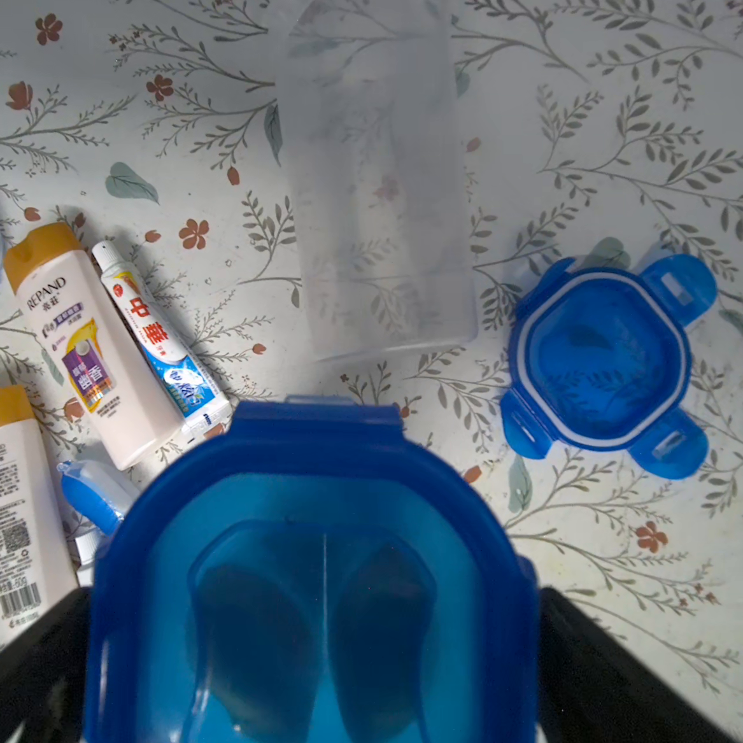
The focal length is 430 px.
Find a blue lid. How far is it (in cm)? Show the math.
Location: (599, 349)
Edges: (509, 356), (690, 367)
Apparent span = sqrt((690 - 509)**2 + (367 - 356)**2) = 181 px
True span ~ 9.0 cm
Distance from the camera = focal length * true span / apparent span = 430 * 9.0 / 181 = 21.4 cm
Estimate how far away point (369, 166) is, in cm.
23.5
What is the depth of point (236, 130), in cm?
23.9
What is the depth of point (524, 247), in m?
0.231
